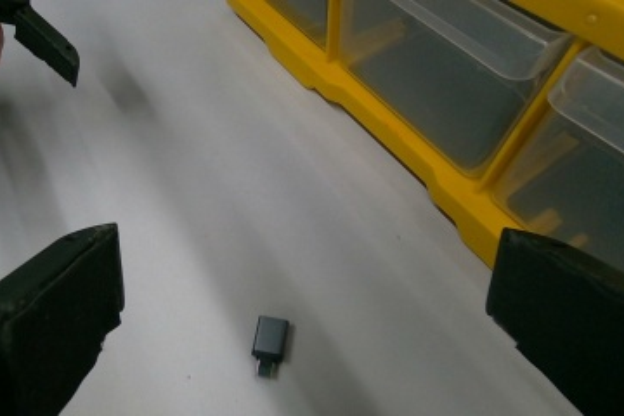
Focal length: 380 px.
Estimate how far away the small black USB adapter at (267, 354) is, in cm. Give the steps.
Physical span: about 2.6 cm
Endpoints: (263, 376), (274, 318)
Span in the image = sqrt((274 - 263)^2 + (376 - 318)^2) = 59 px
Depth = focal length * physical span / span in the image = 380 * 2.6 / 59 = 16.7 cm
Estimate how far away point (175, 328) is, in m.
0.19
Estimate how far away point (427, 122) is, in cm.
19.4
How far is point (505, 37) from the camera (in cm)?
12.4
